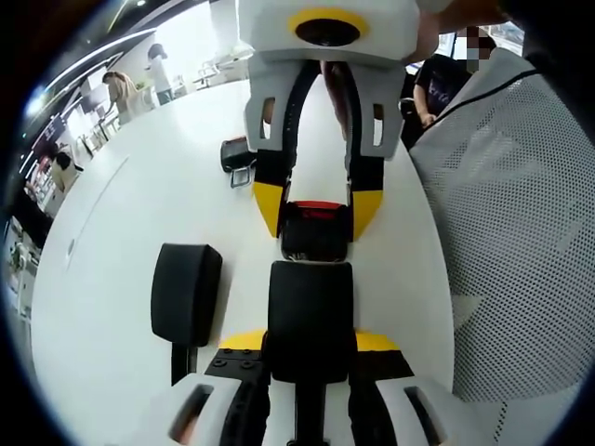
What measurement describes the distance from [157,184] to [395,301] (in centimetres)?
28.6

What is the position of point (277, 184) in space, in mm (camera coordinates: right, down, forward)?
(-18, -33, 122)

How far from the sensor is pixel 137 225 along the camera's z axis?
0.526 feet

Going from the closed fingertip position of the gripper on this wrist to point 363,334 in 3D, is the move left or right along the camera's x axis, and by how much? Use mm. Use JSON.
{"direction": "right", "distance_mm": 27}

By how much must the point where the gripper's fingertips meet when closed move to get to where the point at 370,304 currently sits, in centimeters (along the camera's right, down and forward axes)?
(4.1, -1.1, 1.0)

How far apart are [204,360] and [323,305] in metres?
0.09

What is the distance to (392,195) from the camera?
17.7 centimetres

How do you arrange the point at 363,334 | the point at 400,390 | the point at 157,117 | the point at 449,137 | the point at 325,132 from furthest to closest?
the point at 157,117
the point at 325,132
the point at 449,137
the point at 363,334
the point at 400,390

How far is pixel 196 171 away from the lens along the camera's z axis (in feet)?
0.66

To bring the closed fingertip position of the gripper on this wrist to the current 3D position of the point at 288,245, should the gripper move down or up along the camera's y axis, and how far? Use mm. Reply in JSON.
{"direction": "up", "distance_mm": 52}

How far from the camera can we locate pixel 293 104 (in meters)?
0.10

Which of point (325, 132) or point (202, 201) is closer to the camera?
point (202, 201)

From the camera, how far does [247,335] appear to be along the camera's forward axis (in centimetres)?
9.2

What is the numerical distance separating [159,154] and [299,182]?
0.25 meters

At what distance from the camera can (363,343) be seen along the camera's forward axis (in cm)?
8.5

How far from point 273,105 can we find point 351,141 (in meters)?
0.05

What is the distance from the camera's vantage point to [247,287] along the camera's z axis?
0.431 feet

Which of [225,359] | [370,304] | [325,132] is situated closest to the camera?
[225,359]

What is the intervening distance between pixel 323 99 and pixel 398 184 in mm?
260

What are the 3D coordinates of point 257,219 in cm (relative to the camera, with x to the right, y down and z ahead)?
(-4.0, -1.4, 16.2)

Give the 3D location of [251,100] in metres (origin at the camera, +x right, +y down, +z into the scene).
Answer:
(-0.032, -0.080, 0.093)

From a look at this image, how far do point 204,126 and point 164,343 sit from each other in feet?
1.08

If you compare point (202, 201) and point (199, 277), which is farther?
point (202, 201)

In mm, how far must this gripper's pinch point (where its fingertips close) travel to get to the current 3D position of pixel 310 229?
67

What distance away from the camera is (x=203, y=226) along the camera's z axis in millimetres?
158

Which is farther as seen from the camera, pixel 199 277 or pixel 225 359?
pixel 199 277

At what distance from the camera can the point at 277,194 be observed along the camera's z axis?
125 millimetres
